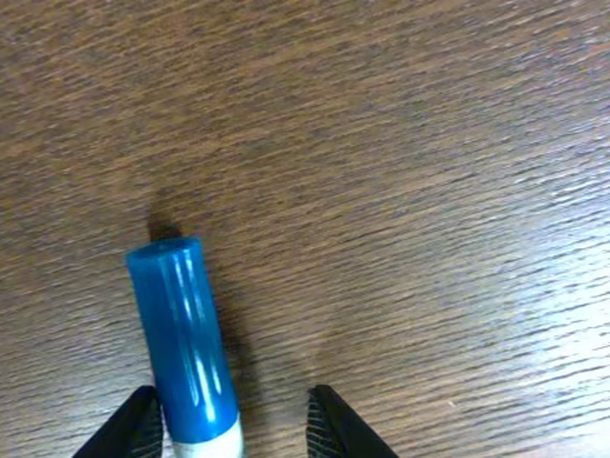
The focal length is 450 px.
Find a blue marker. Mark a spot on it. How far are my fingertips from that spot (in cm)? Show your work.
Where the fingertips would meet: at (235, 408), depth ≈ 9.5 cm
Blue marker: at (166, 266), depth ≈ 7.9 cm
Ahead = object depth - fingertip depth = 7.9 - 9.5 = -1.6 cm
Right of the fingertips ≈ -1.2 cm
Down from the fingertips ≈ -3.1 cm
Total distance = sqrt(ahead^2 + right^2 + down^2) = sqrt((-1.6)^2 + (-1.2)^2 + (-3.1)^2) = 3.7 cm
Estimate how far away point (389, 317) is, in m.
0.097
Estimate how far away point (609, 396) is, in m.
0.099
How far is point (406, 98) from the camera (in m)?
0.084
